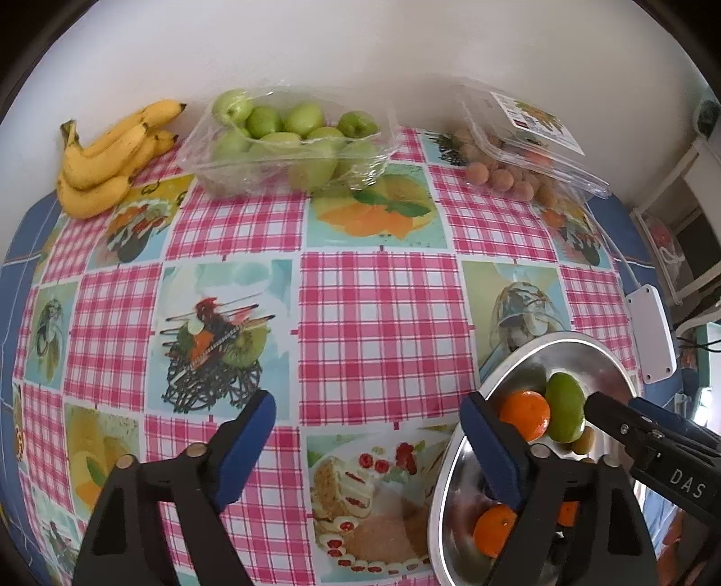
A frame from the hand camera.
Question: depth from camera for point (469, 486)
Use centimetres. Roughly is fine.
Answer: About 16 cm.

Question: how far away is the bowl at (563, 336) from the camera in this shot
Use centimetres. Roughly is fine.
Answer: About 17 cm.

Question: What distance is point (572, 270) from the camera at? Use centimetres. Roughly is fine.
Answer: About 23 cm.

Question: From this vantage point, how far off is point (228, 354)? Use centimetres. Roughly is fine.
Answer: About 18 cm.

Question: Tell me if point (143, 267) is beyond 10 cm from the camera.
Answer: Yes.

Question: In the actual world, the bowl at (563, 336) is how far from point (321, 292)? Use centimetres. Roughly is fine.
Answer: About 19 cm.

